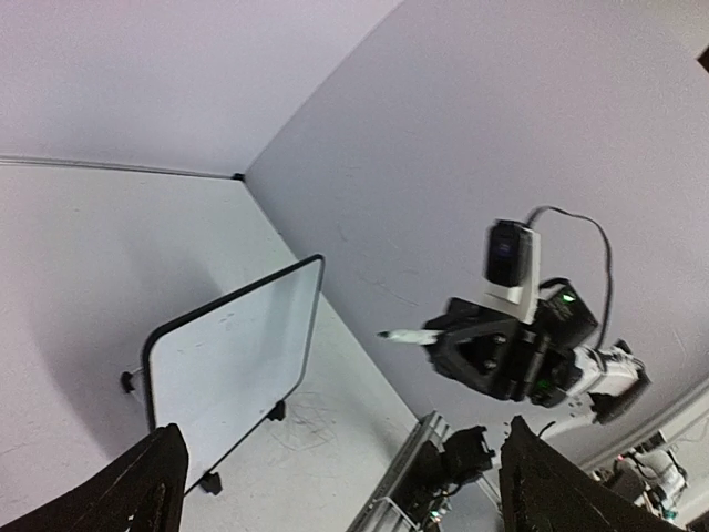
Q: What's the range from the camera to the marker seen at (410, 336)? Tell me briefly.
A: Roughly 22.9cm.
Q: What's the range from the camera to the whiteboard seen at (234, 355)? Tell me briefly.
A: Roughly 34.7cm.
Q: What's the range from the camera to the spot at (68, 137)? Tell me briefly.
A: Roughly 48.9cm.
